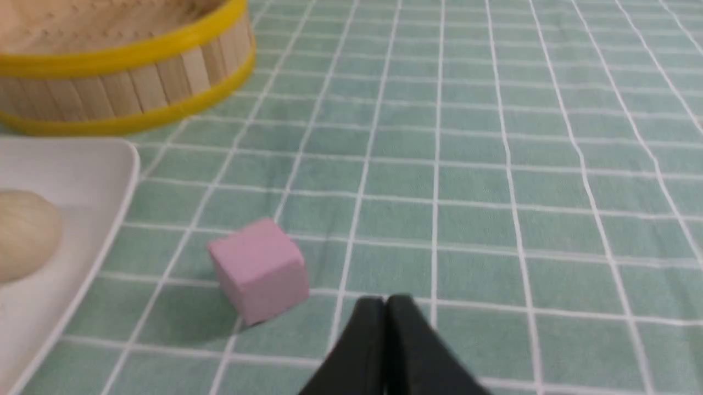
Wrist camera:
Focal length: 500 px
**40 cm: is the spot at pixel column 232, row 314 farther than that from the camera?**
no

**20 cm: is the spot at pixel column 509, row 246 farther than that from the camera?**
yes

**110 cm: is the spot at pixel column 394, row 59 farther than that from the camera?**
no

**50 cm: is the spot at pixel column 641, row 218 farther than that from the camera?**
no

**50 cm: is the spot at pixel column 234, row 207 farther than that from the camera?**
no

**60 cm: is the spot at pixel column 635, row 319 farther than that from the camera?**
no

